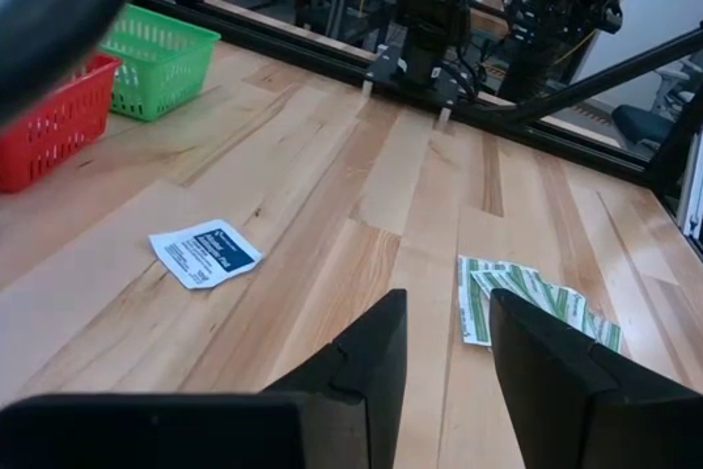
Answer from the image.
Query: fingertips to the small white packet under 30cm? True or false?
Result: True
